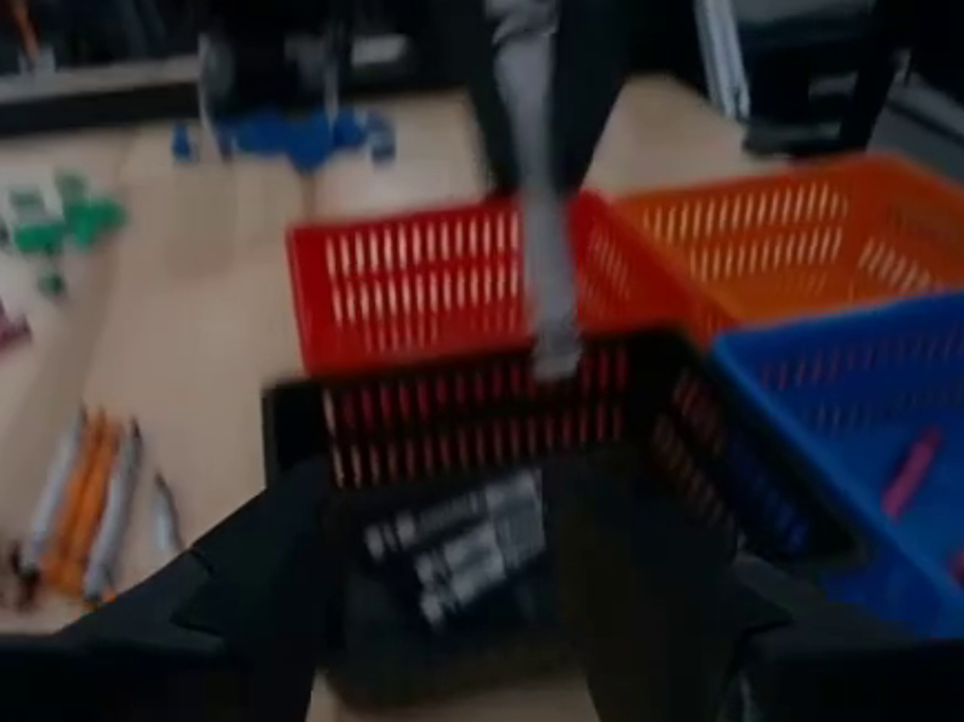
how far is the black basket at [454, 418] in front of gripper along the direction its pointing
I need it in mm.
152 millimetres

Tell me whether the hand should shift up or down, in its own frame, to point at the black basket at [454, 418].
down

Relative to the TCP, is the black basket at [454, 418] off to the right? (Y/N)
Y

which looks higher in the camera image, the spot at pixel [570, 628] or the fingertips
the fingertips

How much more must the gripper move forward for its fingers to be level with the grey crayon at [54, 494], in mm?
151 millimetres

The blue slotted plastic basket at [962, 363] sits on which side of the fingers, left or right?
right

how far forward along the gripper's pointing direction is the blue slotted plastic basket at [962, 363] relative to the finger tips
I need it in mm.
163 millimetres

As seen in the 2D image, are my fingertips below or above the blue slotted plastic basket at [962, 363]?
below

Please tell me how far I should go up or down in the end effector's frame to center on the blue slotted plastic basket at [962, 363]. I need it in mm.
down: 36 millimetres

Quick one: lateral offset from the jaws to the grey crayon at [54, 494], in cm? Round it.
left: 14 centimetres

